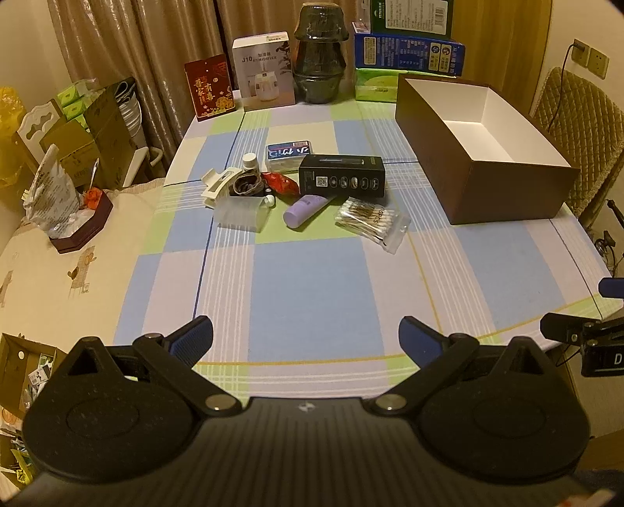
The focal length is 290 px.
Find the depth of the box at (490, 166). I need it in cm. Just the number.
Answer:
31.3
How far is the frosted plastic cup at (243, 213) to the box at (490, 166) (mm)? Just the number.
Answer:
350
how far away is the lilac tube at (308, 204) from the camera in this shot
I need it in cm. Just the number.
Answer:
41.3
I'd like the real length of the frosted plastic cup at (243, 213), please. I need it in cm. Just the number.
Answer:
8.3
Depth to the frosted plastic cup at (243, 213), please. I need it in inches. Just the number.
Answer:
16.3
